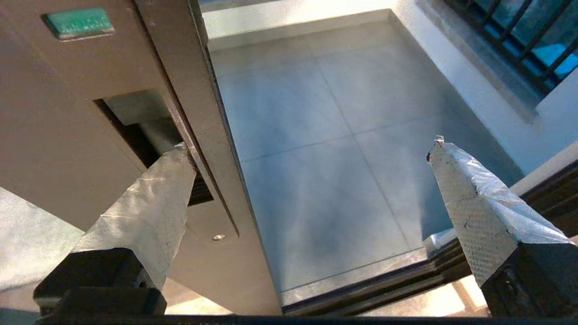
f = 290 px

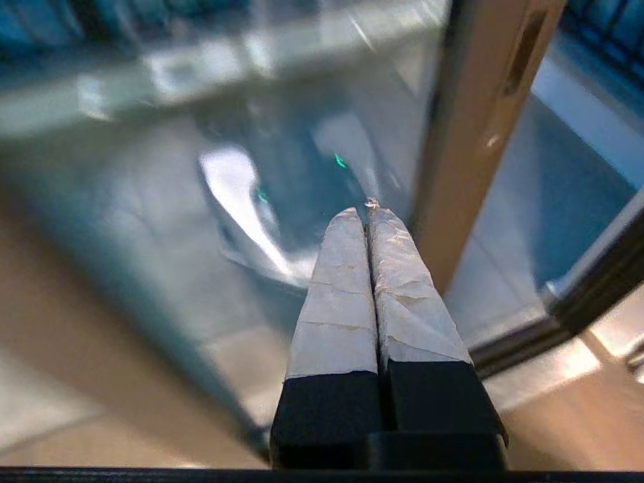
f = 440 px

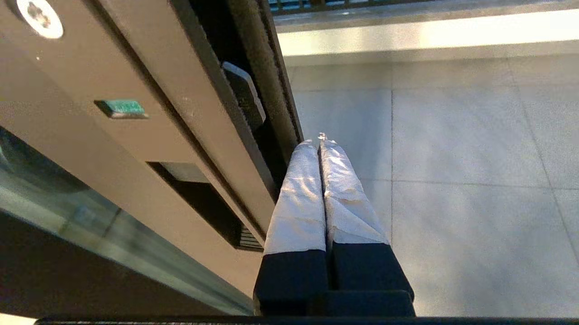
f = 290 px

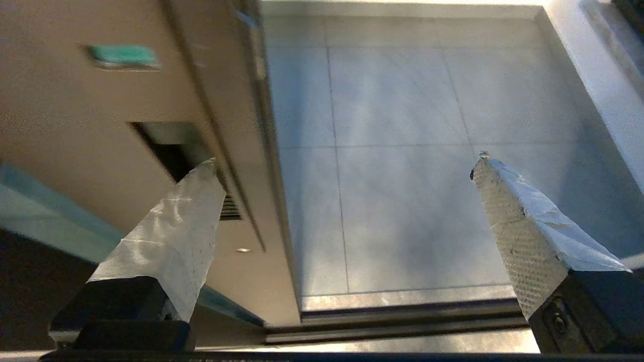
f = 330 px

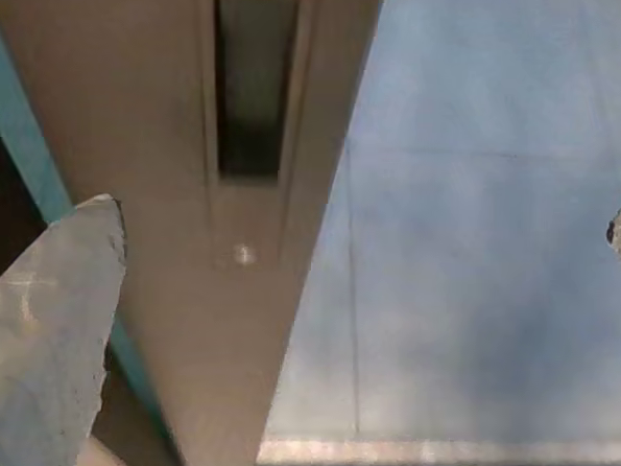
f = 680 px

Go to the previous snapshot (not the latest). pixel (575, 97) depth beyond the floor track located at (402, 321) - 0.43 meters.
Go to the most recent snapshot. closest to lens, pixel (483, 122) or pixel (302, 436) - Pixel (302, 436).
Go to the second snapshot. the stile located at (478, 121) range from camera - 0.42 meters.
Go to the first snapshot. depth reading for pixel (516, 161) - 1.26 meters.
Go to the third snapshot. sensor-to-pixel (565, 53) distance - 1.45 meters.
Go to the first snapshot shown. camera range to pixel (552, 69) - 1.15 meters.
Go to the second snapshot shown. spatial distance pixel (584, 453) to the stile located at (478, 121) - 1.11 meters.
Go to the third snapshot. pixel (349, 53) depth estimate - 1.71 meters.
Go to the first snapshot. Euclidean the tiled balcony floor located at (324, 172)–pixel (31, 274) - 1.26 meters.
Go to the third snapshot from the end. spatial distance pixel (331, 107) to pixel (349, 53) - 0.39 meters.
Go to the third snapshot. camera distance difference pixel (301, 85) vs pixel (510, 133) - 0.44 meters.
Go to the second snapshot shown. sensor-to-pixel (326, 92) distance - 2.03 meters.
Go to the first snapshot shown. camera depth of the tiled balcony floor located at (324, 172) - 1.33 meters.
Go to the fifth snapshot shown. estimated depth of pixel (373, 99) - 1.48 meters.
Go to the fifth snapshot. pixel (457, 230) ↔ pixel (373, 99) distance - 0.34 meters.
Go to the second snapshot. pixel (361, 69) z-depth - 2.12 meters.
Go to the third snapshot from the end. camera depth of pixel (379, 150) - 1.37 meters.
